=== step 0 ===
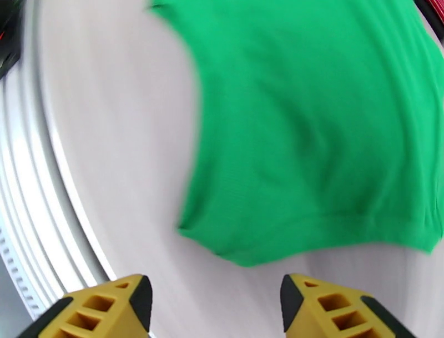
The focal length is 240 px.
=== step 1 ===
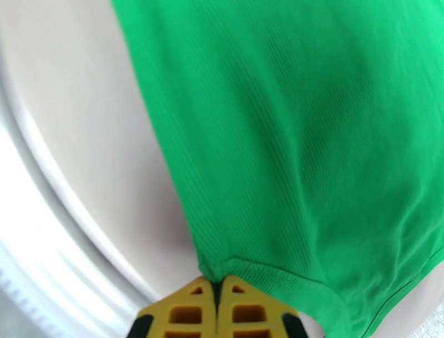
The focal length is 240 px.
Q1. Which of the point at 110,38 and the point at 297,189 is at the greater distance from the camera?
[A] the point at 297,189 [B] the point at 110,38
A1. A

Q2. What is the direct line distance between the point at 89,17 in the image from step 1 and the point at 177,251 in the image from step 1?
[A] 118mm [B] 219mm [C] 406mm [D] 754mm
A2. A

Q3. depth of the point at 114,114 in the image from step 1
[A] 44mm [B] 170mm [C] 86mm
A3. C

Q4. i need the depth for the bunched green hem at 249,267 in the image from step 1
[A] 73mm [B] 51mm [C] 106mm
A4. C

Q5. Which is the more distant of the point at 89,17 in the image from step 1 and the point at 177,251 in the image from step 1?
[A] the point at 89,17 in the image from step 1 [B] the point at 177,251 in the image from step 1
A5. B

